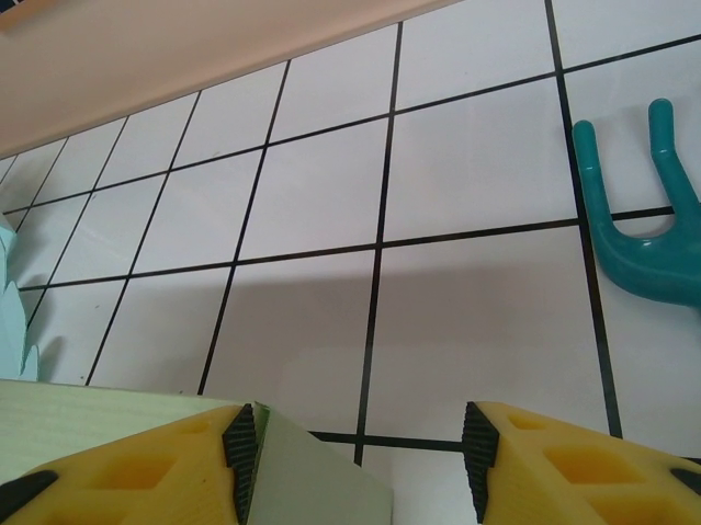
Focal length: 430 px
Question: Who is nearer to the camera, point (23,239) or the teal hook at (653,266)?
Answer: The teal hook at (653,266)

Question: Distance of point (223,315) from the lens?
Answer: 261 millimetres

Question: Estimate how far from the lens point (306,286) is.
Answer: 245 millimetres

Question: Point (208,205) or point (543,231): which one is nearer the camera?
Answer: Point (543,231)

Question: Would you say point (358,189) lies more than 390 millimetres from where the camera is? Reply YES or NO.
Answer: NO

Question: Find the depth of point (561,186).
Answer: 209 millimetres

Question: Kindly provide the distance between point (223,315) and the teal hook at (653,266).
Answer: 218 millimetres

